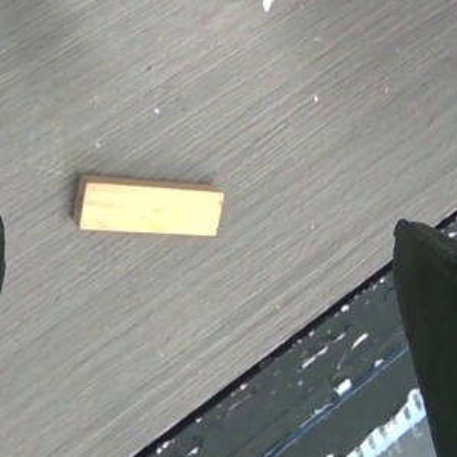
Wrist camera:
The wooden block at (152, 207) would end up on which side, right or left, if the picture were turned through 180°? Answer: right
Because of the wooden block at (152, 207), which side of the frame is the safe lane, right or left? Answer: right
